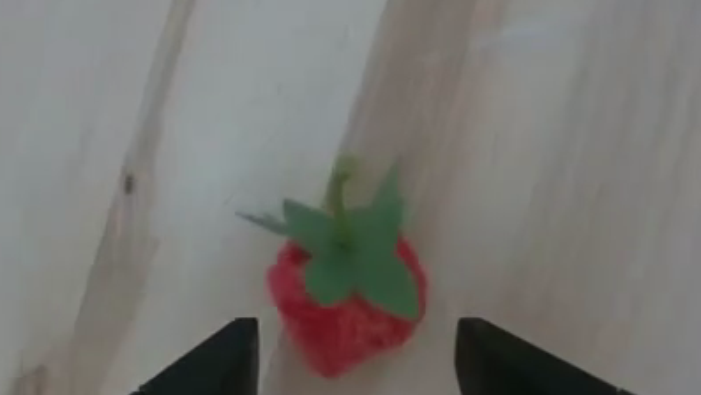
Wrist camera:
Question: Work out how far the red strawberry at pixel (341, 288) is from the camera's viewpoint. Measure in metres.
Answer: 0.126 metres

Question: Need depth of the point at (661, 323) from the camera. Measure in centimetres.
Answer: 14.1 centimetres

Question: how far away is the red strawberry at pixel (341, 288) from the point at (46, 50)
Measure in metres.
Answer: 0.089 metres

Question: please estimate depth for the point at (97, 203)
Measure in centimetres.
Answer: 13.3 centimetres

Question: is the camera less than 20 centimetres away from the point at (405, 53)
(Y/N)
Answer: Y

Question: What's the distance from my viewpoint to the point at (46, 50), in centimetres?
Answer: 13.3 centimetres

